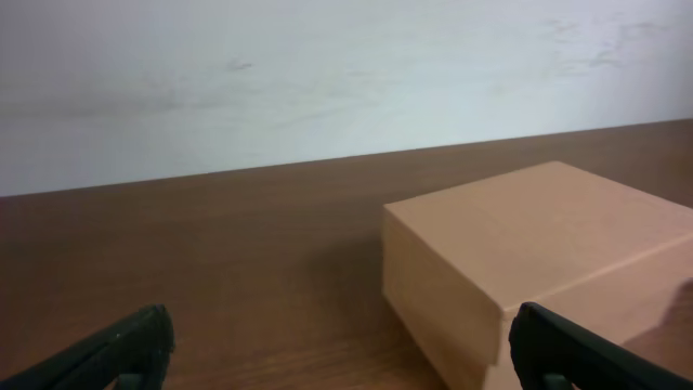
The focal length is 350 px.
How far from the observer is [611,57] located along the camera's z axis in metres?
0.64

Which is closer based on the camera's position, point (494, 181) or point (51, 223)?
point (494, 181)

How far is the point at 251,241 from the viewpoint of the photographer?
0.43m

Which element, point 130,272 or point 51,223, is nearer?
point 130,272

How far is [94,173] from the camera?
58.2 centimetres

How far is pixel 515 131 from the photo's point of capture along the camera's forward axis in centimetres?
68.4

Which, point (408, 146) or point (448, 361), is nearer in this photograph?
point (448, 361)

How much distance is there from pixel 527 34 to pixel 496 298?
572 millimetres

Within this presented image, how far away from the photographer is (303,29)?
53.4cm

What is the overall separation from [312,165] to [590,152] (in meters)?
0.49

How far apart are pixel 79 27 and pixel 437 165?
1.861 feet

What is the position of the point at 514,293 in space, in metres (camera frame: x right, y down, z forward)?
(0.092, 0.053, 0.193)

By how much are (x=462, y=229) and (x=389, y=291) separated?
0.363ft

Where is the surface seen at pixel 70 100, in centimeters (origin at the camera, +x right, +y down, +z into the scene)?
(-41.7, -14.5, 52.4)

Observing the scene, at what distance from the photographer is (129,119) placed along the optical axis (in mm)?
551

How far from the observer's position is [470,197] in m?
0.29

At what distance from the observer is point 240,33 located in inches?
20.54

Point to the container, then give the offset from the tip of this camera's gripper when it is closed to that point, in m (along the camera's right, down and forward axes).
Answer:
[532, 249], offset (0.121, 0.001, 0.132)
